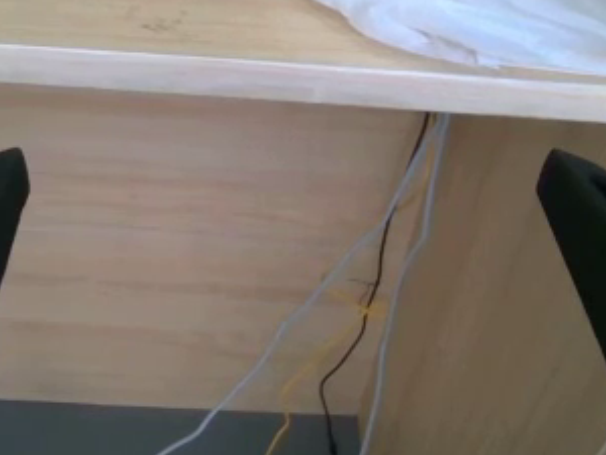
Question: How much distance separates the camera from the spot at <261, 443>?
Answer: 1099 millimeters

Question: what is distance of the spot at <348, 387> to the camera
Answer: 1115 millimeters

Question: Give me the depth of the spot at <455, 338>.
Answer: 771 millimeters

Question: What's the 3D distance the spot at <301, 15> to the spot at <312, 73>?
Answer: 54 millimeters

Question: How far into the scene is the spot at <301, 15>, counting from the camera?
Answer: 338 millimeters

